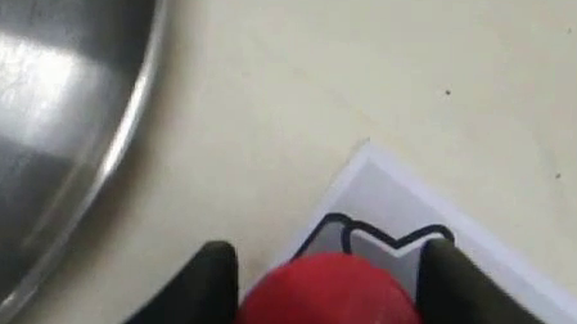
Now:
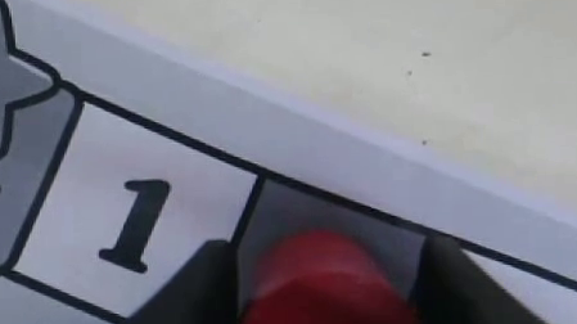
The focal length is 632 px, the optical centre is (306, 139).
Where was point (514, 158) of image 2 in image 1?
out of view
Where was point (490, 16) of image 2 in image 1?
out of view
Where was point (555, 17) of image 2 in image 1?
out of view
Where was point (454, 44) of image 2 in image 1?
out of view
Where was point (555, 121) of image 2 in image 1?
out of view
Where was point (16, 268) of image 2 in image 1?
out of view
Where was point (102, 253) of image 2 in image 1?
out of view
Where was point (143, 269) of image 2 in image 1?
out of view
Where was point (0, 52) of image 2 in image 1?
hidden
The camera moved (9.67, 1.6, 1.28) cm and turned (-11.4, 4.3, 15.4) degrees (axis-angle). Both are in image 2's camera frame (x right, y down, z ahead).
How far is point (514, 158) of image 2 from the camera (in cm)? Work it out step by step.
Same point in image 1: out of view, so can't triangulate
Depth by eye ≈ 15.6 cm
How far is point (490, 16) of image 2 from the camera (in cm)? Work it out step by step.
Same point in image 1: out of view, so can't triangulate
Depth by eye ≈ 15.6 cm
